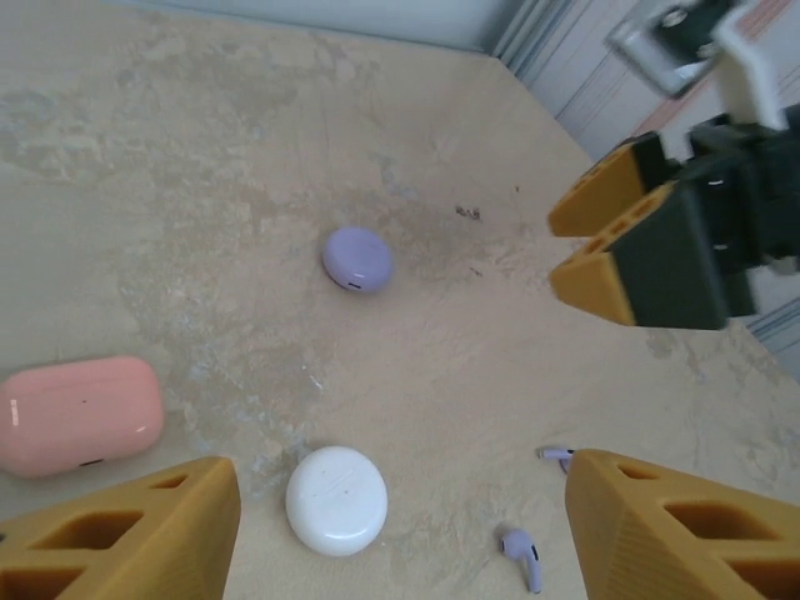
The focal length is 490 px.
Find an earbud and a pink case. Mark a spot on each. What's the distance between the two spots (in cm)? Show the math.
Earbud: pixel (518, 544), depth ≈ 26.5 cm
Pink case: pixel (73, 415), depth ≈ 19.6 cm
Gap in the image plane ≈ 21.7 cm
Depth gap = 26.5 - 19.6 = 6.9 cm
Straight-line distance = sqrt(gap in the image plane^2 + depth gap^2) = sqrt(21.7^2 + 6.9^2) = 22.8 cm
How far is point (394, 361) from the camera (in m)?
0.313
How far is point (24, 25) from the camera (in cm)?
33.9
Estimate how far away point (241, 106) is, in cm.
39.4
